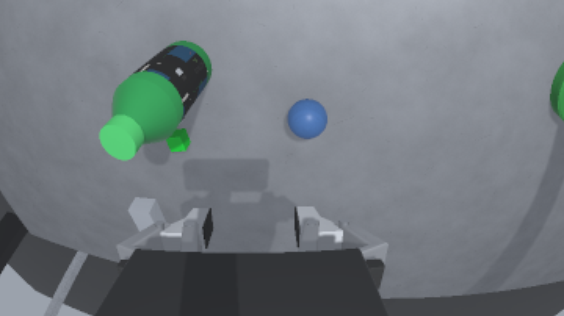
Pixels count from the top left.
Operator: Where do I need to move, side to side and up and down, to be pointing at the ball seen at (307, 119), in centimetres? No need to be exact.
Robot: right by 4, up by 3
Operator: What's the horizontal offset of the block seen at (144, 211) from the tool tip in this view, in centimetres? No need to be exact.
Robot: left by 17
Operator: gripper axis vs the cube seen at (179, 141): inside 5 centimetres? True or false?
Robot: False.
